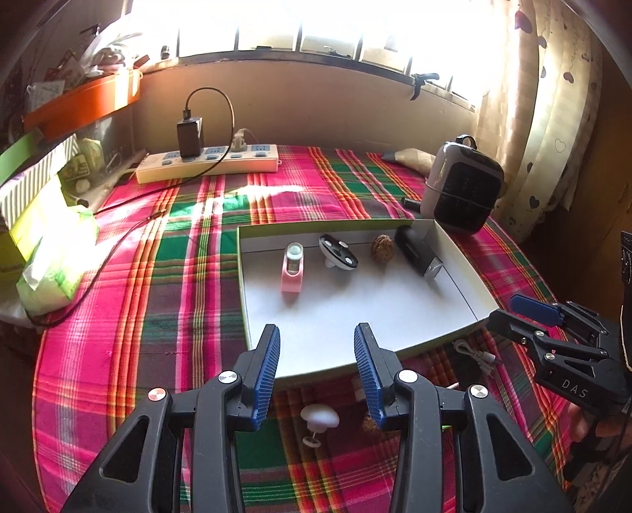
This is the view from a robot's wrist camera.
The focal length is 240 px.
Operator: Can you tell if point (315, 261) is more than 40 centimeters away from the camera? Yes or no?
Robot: no
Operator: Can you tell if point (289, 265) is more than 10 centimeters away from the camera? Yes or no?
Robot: yes
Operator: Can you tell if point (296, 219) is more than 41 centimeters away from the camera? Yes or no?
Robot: no
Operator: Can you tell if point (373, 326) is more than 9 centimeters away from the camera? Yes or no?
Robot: yes
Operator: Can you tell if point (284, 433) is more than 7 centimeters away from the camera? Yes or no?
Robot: yes
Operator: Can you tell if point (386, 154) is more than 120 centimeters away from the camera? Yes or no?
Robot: no
